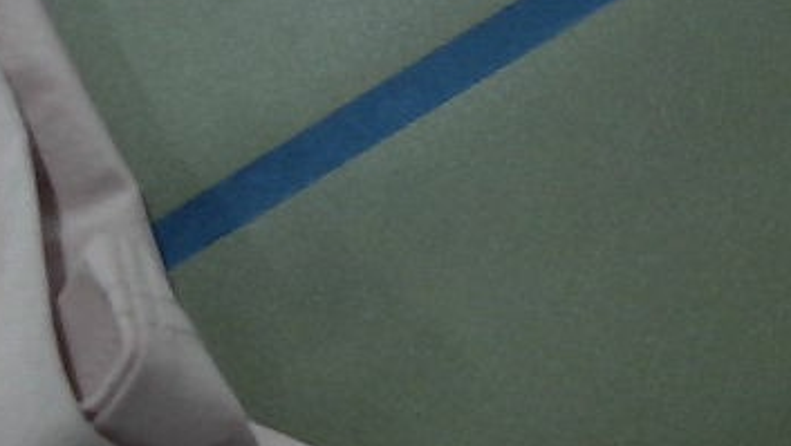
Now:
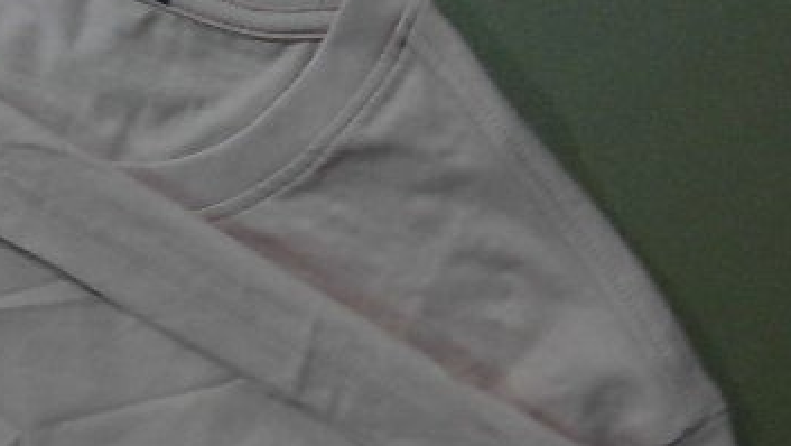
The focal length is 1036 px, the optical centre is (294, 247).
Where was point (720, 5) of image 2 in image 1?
out of view
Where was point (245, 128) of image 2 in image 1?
out of view
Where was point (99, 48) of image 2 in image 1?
out of view
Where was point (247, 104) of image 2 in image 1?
out of view
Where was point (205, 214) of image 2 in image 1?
out of view
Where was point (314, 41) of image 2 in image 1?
out of view
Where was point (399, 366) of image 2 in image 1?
out of view
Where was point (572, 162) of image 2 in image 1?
out of view
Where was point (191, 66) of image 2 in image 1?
out of view
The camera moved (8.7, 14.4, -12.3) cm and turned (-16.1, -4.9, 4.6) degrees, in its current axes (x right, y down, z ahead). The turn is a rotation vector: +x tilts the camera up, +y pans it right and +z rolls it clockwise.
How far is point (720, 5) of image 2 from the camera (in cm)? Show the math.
In image 1: out of view, so can't triangulate
Depth ≈ 26.4 cm
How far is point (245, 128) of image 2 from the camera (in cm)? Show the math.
In image 1: out of view, so can't triangulate
Depth ≈ 30.1 cm
